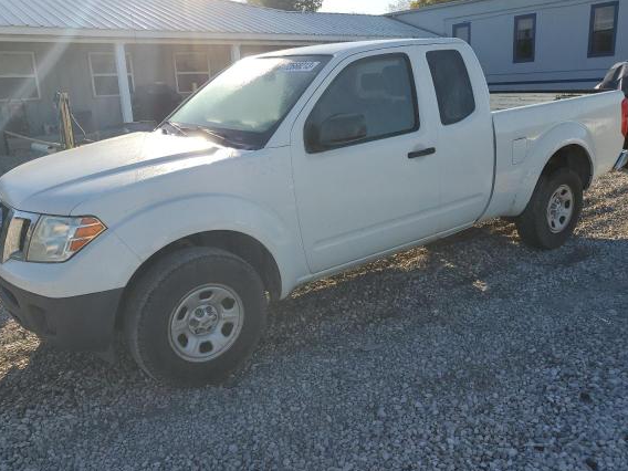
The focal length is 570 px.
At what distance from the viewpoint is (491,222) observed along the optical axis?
6.38 m

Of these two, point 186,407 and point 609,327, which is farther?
point 609,327

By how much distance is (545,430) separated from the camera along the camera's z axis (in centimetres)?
285

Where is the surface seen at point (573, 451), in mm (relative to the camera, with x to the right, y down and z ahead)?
(1209, 1008, 2698)

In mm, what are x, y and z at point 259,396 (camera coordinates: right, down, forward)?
(-310, 912, 3272)

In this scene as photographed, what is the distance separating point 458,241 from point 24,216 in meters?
4.06

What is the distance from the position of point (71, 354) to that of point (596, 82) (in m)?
19.0

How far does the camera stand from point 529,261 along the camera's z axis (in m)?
5.19

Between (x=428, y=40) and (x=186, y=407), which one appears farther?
(x=428, y=40)

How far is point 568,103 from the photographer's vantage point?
205 inches

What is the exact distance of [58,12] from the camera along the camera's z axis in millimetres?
15197

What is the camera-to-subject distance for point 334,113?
3.79m

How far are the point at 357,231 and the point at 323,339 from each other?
2.53 ft

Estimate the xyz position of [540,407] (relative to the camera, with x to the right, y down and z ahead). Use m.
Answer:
(1.19, 0.90, 3.03)

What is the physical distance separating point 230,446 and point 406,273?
2.57 metres

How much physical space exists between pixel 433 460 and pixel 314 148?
191 centimetres

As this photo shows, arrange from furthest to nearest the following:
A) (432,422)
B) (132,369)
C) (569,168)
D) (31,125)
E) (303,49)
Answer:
(31,125) > (569,168) > (303,49) > (132,369) > (432,422)

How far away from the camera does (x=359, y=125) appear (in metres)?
3.62

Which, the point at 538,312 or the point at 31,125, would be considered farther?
the point at 31,125

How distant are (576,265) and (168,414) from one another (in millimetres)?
3668

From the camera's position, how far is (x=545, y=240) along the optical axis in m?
5.29

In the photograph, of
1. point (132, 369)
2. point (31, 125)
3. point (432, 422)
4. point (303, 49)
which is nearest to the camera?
point (432, 422)

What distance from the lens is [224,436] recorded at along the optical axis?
115 inches
